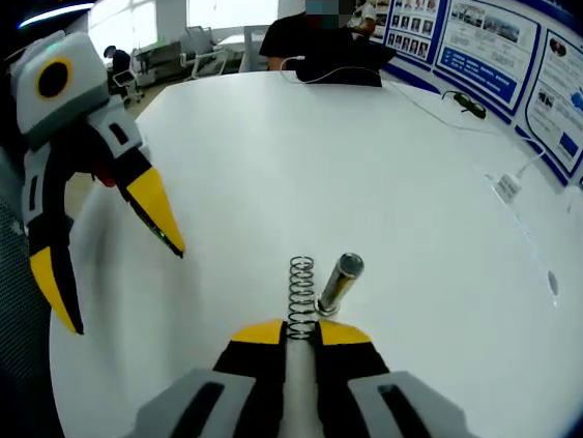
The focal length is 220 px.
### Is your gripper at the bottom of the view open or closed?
It looks nearly closed, with its fingertips around the lower end of the spring.

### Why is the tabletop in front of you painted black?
The tabletop is not black; it is white.

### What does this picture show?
A white table with a coiled metal spring and a shiny metal cylindrical part near your yellow-tipped gripper, with another similar gripper to the left and a person in dark clothing at the far end.

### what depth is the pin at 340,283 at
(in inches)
3.4 inches

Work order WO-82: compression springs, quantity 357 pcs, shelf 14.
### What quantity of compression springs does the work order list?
357 pcs

